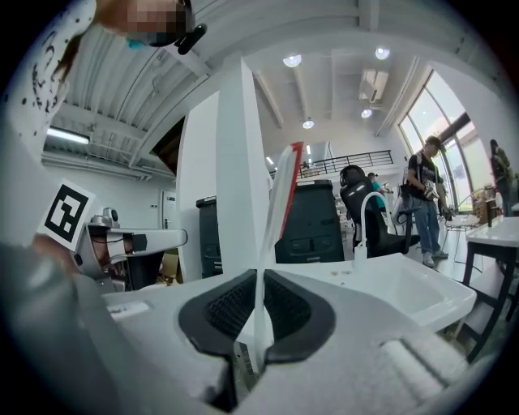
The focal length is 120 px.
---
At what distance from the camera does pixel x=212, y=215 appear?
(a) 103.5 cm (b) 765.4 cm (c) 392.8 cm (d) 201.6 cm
(a)
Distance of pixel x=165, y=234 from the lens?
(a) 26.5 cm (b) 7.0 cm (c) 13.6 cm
(c)
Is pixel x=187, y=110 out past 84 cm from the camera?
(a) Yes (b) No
(a)
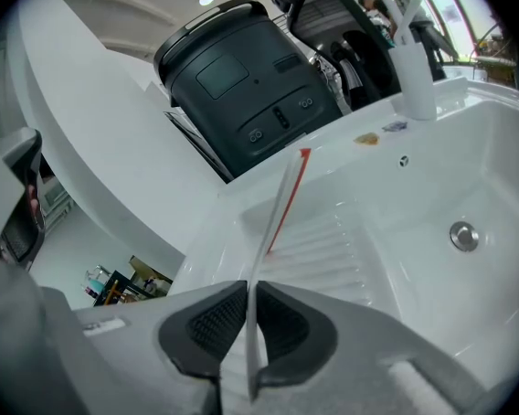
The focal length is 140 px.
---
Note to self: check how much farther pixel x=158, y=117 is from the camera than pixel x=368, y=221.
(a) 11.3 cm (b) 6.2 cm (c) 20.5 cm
(a)
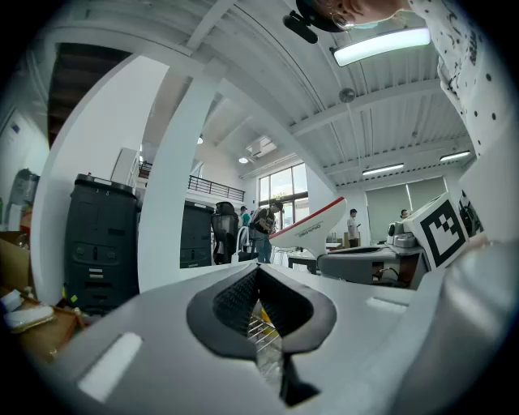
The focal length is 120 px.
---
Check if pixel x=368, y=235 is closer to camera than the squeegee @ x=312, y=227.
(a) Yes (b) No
(b)
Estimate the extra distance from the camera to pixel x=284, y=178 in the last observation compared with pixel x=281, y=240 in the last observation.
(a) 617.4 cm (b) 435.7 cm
(a)
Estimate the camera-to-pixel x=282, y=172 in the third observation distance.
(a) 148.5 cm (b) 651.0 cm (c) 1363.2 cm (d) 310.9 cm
(b)
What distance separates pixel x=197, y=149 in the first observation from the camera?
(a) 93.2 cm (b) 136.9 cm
(b)
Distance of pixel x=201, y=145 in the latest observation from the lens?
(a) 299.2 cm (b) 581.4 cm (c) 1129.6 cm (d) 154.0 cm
(b)
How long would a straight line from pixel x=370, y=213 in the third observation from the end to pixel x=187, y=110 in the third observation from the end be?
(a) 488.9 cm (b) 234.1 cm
(b)
